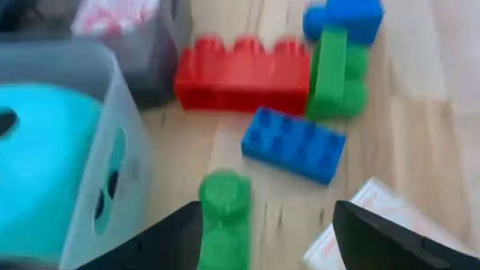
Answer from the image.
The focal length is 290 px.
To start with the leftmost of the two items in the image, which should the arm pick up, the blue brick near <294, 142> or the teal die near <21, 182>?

the teal die

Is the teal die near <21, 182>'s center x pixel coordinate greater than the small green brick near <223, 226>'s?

no

